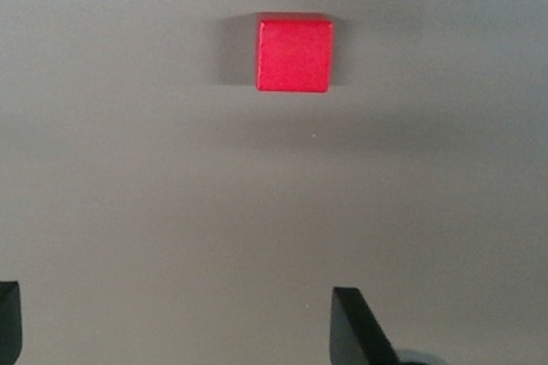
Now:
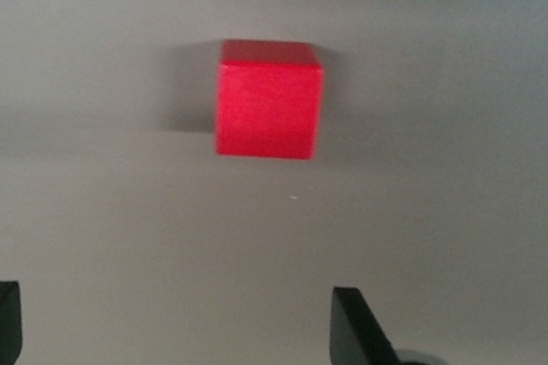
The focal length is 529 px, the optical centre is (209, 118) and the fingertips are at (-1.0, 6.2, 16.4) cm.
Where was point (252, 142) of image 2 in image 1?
[281, 78]
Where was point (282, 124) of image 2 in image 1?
[304, 64]
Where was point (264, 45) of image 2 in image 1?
[289, 14]
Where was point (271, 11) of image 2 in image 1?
out of view
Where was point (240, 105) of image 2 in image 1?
[273, 51]
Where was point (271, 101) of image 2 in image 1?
[295, 47]
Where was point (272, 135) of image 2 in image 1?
[297, 73]
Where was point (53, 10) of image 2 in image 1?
out of view
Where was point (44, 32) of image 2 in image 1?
[125, 11]
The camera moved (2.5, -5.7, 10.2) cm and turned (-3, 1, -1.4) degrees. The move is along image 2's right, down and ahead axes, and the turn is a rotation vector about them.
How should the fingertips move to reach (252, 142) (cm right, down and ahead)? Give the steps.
In image 1: (281, 78)
Lens distortion: small
Corrected for the turn = (281, 78) rotated by (3, -1, 1.4) degrees = (273, 52)
Shift in y = 52 - 142 = -90 px
Pixels from centre = 52 - 118 = -66 px
Depth = (focal length * move down - pixels from centre * move ahead) / shift = (529 * (-5.7) - (-66) * 10.2) / (-90) = (-3015.3 - (-673.2)) / (-90) = -2342.1 / (-90) = 26.0 cm
Right of the camera = (x - centre x) * depth / focal length = (252 - 209) * 26.0 / 529 = 2.1 cm
Down from the camera = (y - centre y) * depth / focal length = (142 - 118) * 26.0 / 529 = 1.2 cm
From the fingertips = (right, down, depth) - fingertips = (2.1, 1.2, 26.0) - (-1.0, 6.2, 16.4) = (3.1, -5.0, 9.6) cm
Between the fingers? no
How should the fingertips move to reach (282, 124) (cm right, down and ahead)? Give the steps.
In image 1: (304, 64)
Lens distortion: small
Corrected for the turn = (304, 64) rotated by (3, -1, 1.4) degrees = (297, 38)
Shift in y = 38 - 124 = -86 px
Pixels from centre = 38 - 118 = -80 px
Depth = (focal length * move down - pixels from centre * move ahead) / shift = (529 * (-5.7) - (-80) * 10.2) / (-86) = (-3015.3 - (-816)) / (-86) = -2199.3 / (-86) = 25.6 cm
Right of the camera = (x - centre x) * depth / focal length = (282 - 209) * 25.6 / 529 = 3.5 cm
Down from the camera = (y - centre y) * depth / focal length = (124 - 118) * 25.6 / 529 = 0.3 cm
From the fingertips = (right, down, depth) - fingertips = (3.5, 0.3, 25.6) - (-1.0, 6.2, 16.4) = (4.5, -5.9, 9.2) cm
Between the fingers? no
